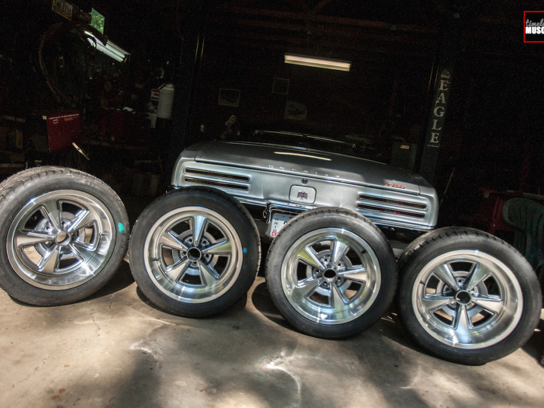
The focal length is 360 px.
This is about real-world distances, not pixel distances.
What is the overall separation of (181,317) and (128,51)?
863 centimetres

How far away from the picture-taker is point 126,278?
3232 mm

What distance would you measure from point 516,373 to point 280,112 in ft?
25.3

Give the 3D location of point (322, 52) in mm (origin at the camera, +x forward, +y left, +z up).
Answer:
(8312, -1174, 3524)

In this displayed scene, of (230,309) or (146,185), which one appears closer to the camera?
(230,309)

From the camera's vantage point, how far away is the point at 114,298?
9.14 feet

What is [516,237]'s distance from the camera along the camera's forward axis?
4.27m

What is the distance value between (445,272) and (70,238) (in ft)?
9.14

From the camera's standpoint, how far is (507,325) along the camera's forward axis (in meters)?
2.56

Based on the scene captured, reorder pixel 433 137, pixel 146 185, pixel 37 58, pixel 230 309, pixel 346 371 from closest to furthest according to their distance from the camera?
pixel 346 371, pixel 230 309, pixel 433 137, pixel 37 58, pixel 146 185

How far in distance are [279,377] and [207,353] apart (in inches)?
18.6

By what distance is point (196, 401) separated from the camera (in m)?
1.79

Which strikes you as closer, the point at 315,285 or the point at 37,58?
the point at 315,285

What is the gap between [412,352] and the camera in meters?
2.67

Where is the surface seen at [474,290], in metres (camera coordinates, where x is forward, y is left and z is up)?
(2.68, -1.49, -0.63)

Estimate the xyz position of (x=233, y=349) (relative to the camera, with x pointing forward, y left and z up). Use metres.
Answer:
(2.32, 0.26, -0.95)

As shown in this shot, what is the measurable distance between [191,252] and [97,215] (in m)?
0.77

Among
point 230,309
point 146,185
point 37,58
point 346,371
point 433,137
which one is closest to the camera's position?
point 346,371

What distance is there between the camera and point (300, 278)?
376 centimetres

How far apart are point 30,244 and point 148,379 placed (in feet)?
4.56

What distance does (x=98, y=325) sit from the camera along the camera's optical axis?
2.36m

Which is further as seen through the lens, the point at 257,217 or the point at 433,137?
the point at 433,137

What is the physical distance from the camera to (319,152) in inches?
151
